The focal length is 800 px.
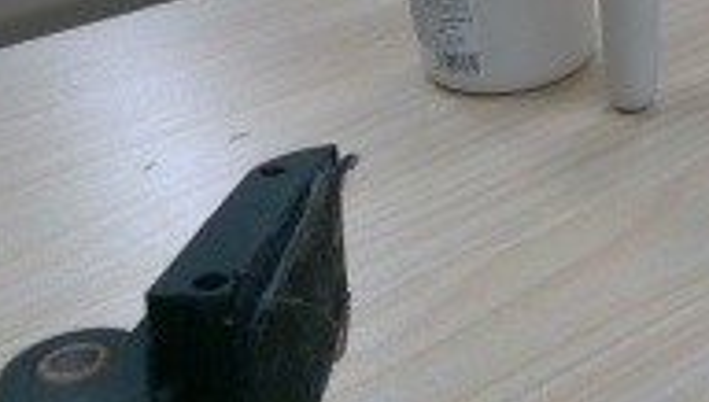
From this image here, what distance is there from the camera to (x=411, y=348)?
0.192 m

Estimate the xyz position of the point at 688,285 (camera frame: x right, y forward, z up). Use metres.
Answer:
(0.082, 0.187, -0.021)

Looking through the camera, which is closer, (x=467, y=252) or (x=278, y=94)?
(x=467, y=252)

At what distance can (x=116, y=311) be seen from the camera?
0.759ft

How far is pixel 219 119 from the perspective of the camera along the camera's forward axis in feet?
1.069

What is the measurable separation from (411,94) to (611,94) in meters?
0.081

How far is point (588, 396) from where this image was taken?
0.549ft

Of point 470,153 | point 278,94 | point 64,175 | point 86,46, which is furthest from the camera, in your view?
point 86,46

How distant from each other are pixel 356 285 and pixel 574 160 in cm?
8.1

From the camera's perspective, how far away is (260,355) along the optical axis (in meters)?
0.075

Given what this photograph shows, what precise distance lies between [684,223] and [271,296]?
161mm

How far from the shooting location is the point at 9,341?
233 millimetres

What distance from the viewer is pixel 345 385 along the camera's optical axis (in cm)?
18.9

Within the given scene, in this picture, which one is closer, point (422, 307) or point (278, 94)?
point (422, 307)

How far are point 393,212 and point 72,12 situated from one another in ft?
4.964

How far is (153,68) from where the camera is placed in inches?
15.33

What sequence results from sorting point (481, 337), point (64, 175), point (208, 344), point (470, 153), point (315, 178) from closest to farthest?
point (208, 344)
point (315, 178)
point (481, 337)
point (470, 153)
point (64, 175)

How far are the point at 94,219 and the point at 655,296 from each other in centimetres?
18.0

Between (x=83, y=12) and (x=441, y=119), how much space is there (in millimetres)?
1473

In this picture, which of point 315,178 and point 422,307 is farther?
point 422,307

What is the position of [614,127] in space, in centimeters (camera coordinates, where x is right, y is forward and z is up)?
(8.6, 25.6, 2.4)

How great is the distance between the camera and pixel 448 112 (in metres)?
0.291

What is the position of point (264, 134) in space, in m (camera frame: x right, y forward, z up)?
(-0.032, 0.307, 0.025)
